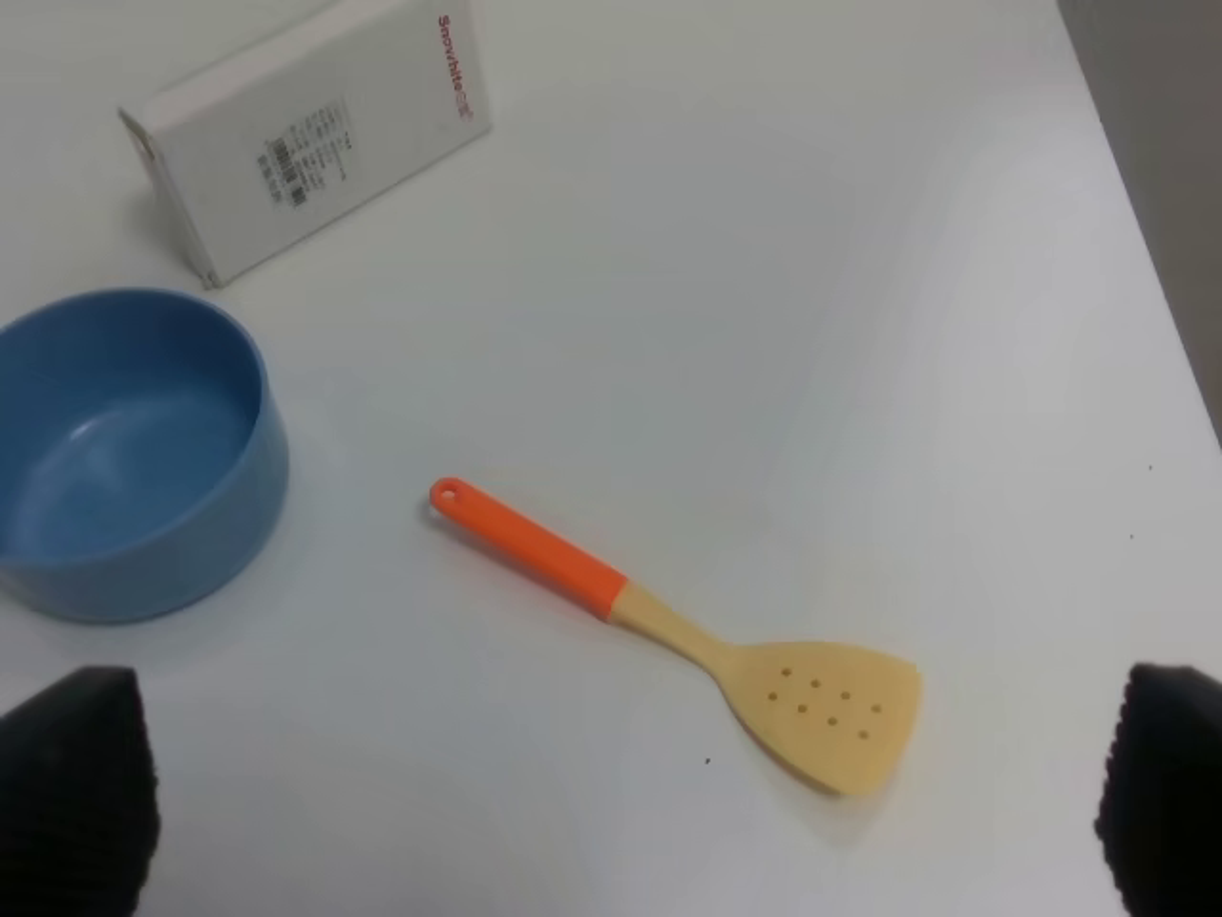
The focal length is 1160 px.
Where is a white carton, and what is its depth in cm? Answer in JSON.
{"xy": [273, 142], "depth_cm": 46.8}
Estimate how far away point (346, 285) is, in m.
0.494
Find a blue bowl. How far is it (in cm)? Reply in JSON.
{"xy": [142, 434], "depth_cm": 44.3}
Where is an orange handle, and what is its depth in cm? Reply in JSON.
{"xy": [464, 505], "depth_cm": 40.5}
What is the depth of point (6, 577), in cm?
36.3
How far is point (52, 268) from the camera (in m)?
0.502
